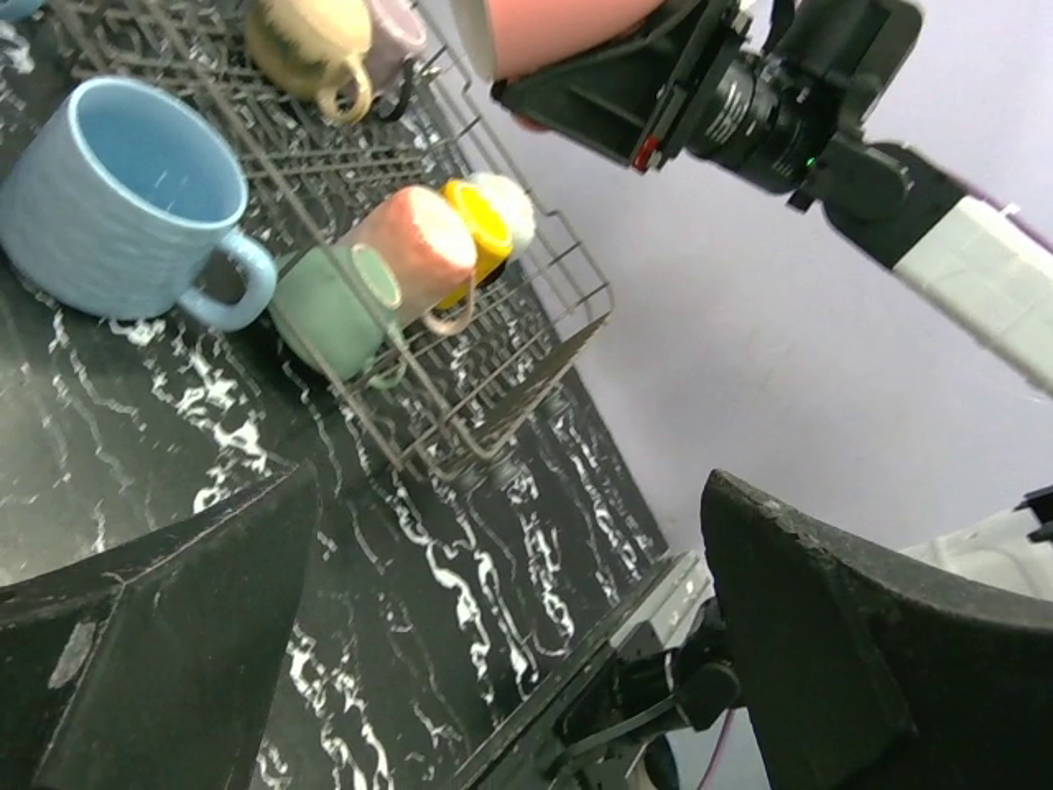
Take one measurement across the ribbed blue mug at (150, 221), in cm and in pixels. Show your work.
Physical span: about 12.2 cm
Edge pixels: (86, 311), (215, 132)
Apparent span = sqrt((215 - 86)^2 + (311 - 132)^2) = 221 px
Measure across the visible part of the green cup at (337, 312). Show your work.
Physical span: about 8.6 cm
Edge pixels: (294, 350), (388, 268)
Apparent span = sqrt((388 - 294)^2 + (350 - 268)^2) = 125 px
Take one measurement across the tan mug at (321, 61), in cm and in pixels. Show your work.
Physical span: about 9.6 cm
Edge pixels: (254, 61), (362, 61)
Apparent span = 362 - 254 = 108 px
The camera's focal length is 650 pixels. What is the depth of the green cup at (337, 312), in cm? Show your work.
Depth = focal length * physical span / apparent span = 650 * 8.6 / 125 = 44.7 cm
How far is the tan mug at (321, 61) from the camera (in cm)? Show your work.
Depth = focal length * physical span / apparent span = 650 * 9.6 / 108 = 57.8 cm
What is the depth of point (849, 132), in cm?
36.9
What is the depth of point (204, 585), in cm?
9.6
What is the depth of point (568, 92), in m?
0.35
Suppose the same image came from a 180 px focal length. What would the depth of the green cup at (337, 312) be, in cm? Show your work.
Depth = focal length * physical span / apparent span = 180 * 8.6 / 125 = 12.4 cm
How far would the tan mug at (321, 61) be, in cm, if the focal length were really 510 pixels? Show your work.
Depth = focal length * physical span / apparent span = 510 * 9.6 / 108 = 45.3 cm
